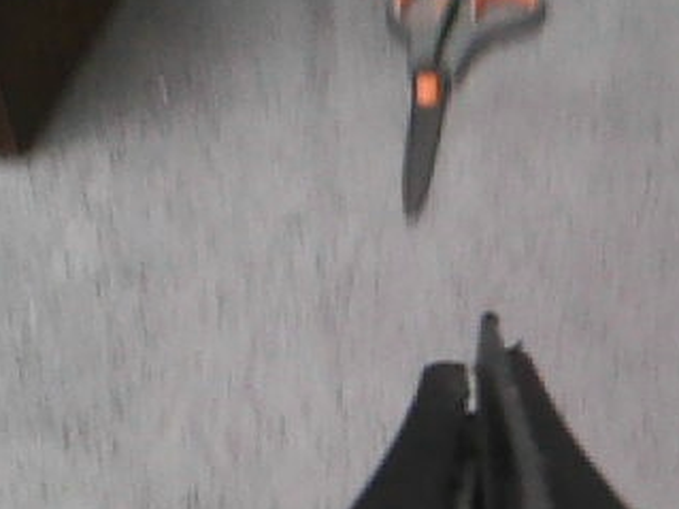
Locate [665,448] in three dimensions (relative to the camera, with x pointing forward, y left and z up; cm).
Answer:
(34.0, -10.6, -6.3)

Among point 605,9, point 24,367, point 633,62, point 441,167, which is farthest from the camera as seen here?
point 605,9

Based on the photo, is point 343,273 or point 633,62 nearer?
point 343,273

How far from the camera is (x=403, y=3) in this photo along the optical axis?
51.5 centimetres

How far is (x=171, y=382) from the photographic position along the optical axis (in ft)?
1.196

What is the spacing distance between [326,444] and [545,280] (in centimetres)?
10.5

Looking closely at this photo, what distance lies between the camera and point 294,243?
16.05 inches

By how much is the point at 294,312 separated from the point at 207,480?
7.1 cm

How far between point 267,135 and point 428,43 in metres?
0.094

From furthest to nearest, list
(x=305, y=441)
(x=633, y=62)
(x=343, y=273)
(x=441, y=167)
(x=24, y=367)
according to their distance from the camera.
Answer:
1. (x=633, y=62)
2. (x=441, y=167)
3. (x=343, y=273)
4. (x=24, y=367)
5. (x=305, y=441)

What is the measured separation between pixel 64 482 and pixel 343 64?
230 mm

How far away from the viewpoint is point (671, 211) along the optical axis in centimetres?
41.5

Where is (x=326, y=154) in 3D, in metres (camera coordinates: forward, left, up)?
(0.443, 0.006, 0.042)

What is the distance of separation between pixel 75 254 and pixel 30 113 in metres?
0.072

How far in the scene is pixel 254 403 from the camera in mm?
357

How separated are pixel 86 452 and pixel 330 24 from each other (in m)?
0.250

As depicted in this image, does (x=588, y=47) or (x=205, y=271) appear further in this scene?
(x=588, y=47)

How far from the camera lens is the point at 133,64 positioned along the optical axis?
19.21 inches

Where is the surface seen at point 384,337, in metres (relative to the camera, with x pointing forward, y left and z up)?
(0.374, -0.016, -0.029)

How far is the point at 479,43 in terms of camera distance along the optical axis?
49.3 cm

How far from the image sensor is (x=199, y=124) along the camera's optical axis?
45.8 cm

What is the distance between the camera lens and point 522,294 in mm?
387
